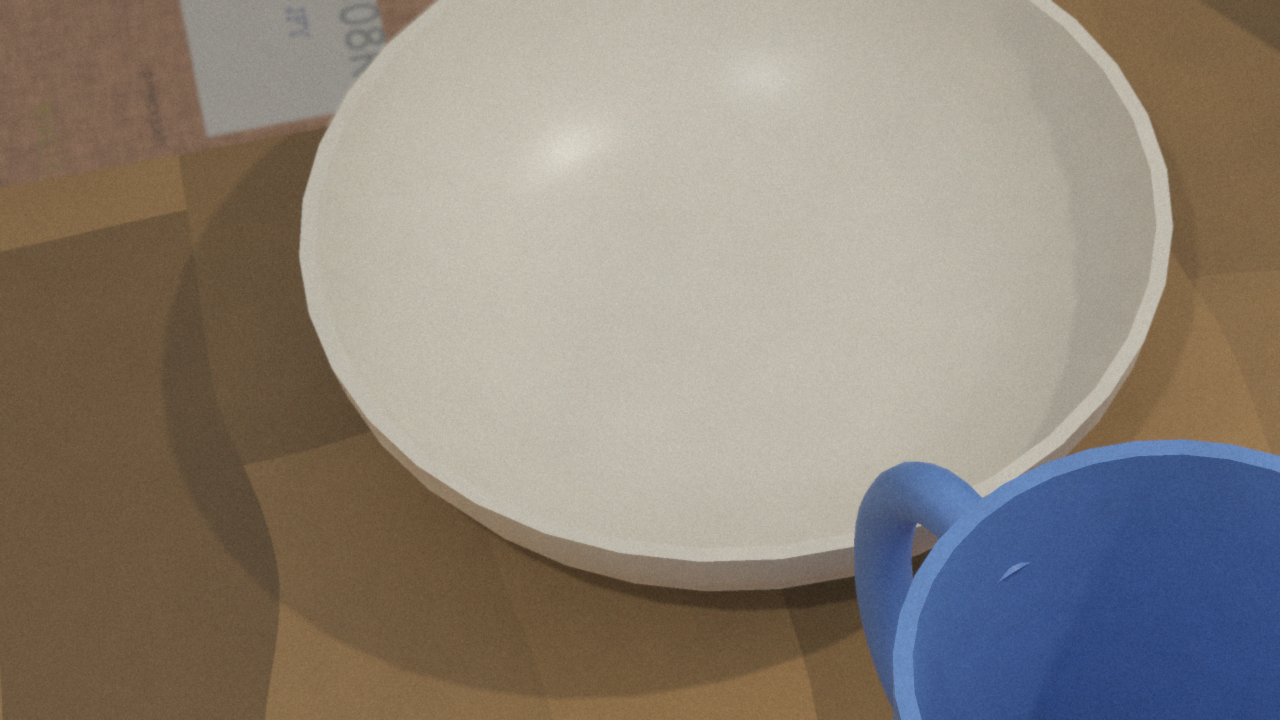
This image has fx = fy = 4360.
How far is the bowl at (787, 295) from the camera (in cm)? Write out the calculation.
True size ≈ 15.7 cm
Endpoints: (306, 295), (1160, 295)
Size in pixels = 1160 − 306 = 854 px
Depth = focal length × true size / size in pixels = 4360 × 15.7 / 854 = 80.2 cm
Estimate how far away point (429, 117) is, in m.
0.856
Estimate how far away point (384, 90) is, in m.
0.845
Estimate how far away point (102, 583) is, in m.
0.820
